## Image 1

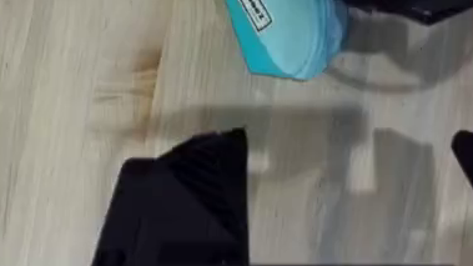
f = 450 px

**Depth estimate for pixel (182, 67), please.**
Around 0.350 m

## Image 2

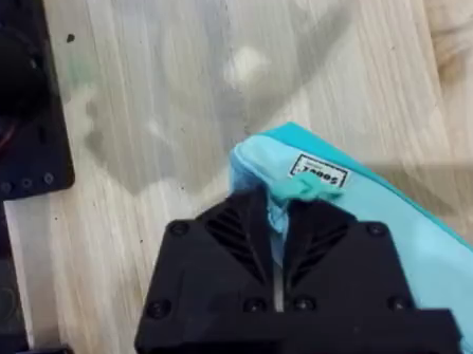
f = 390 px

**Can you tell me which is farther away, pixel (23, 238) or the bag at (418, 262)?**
Pixel (23, 238)

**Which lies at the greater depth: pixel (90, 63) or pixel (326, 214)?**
Pixel (90, 63)

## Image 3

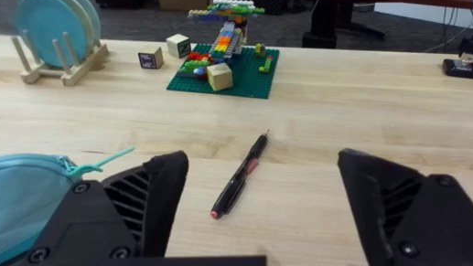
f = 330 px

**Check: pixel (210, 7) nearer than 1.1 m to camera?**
Yes

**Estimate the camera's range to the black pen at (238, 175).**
Around 0.378 m

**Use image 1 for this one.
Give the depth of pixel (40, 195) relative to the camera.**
Around 0.352 m

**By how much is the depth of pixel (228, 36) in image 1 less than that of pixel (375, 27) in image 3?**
2.248 m

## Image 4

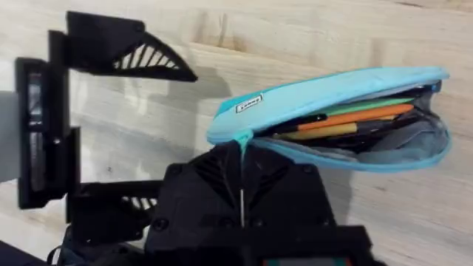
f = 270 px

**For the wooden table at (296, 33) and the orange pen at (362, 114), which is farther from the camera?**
The wooden table

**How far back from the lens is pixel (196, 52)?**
Around 0.363 m

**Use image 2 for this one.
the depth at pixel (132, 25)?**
Around 0.312 m

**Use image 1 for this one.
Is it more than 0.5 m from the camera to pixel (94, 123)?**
No

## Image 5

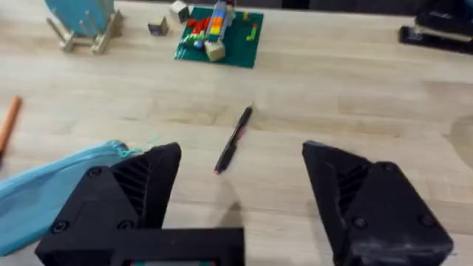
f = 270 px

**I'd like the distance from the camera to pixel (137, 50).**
Around 0.555 m

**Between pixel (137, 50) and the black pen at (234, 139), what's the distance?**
Around 0.289 m

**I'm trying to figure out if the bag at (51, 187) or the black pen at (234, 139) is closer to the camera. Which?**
The bag

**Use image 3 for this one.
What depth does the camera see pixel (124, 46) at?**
Around 0.659 m

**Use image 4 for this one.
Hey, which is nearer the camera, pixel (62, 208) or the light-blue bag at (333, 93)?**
The light-blue bag at (333, 93)

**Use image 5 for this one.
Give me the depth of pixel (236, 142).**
Around 0.449 m

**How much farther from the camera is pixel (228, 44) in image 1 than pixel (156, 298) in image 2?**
0.213 m

